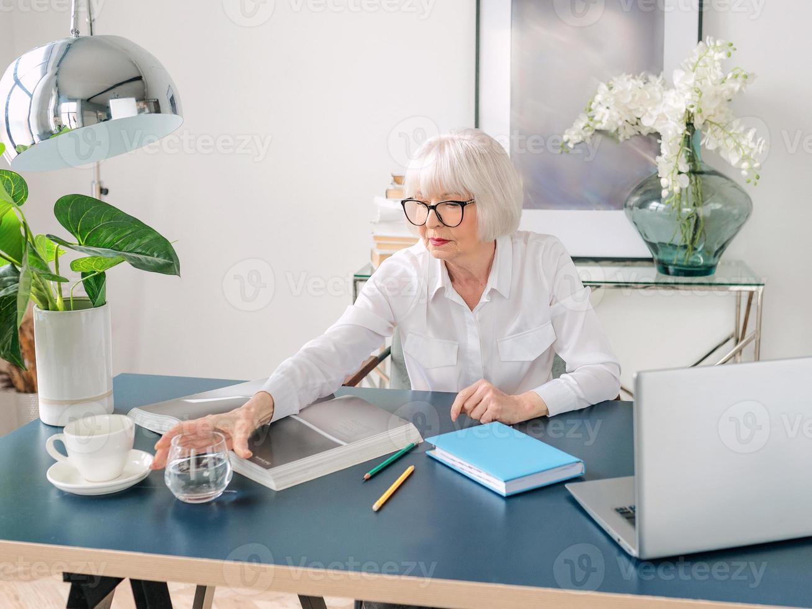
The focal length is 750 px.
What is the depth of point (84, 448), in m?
1.110
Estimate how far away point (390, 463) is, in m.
1.205
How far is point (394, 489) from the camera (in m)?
1.098
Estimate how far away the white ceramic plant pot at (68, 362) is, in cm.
135.4
